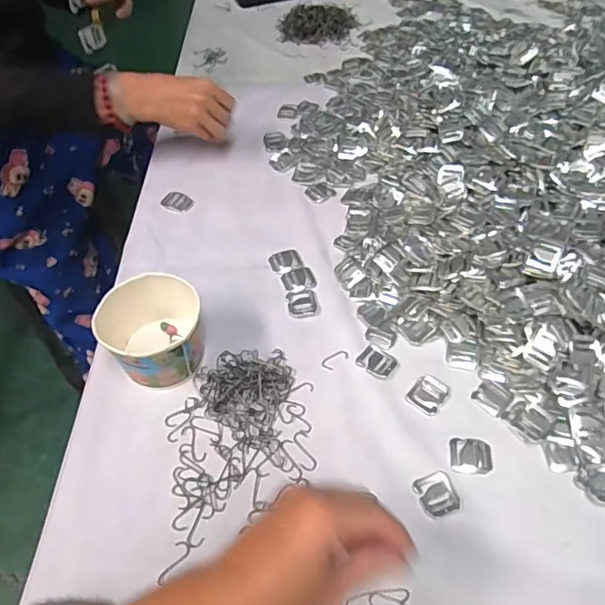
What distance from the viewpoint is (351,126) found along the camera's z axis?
72.7cm

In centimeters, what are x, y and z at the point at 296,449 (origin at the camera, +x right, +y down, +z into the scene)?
(-0.6, 13.2, 46.9)

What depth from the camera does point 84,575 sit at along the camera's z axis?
15.78 inches

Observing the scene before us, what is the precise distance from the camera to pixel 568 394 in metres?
0.473

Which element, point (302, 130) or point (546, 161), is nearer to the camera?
point (546, 161)

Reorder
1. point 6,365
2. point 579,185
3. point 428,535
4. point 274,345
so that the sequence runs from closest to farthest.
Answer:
1. point 428,535
2. point 274,345
3. point 579,185
4. point 6,365

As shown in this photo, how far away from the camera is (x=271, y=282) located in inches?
23.05

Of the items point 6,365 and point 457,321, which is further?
point 6,365

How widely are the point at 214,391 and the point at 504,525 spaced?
0.278 m

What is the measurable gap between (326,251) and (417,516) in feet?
1.000

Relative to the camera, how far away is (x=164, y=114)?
2.069 ft

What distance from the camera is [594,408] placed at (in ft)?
1.561

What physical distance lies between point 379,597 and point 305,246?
370 millimetres

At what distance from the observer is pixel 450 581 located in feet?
1.332

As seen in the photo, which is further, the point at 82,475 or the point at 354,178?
the point at 354,178

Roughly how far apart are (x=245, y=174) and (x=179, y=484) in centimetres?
41.3

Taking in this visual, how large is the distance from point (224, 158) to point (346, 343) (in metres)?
0.341

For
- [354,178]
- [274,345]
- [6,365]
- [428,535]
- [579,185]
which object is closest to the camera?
[428,535]

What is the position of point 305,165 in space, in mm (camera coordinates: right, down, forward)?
(5, -182, 696)

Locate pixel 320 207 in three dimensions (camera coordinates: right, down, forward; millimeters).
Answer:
(23, -119, 660)

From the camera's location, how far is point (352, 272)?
0.582 m

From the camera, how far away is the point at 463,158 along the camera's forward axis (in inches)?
25.72

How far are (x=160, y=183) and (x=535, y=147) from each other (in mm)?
476
